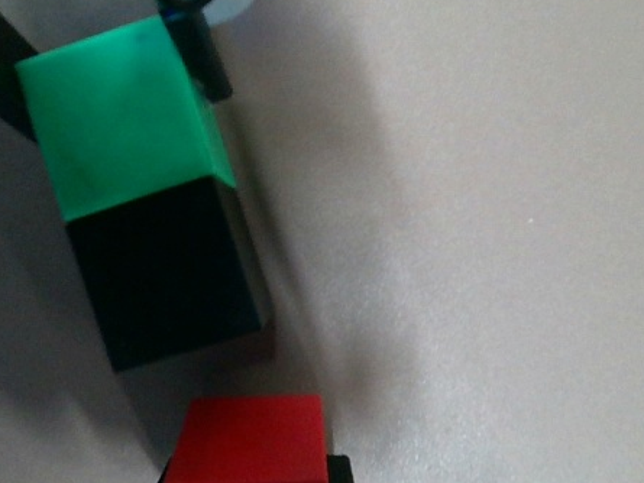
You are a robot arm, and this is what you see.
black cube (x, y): [168, 271]
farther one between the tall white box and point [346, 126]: Can't see any tall white box
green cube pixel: [120, 119]
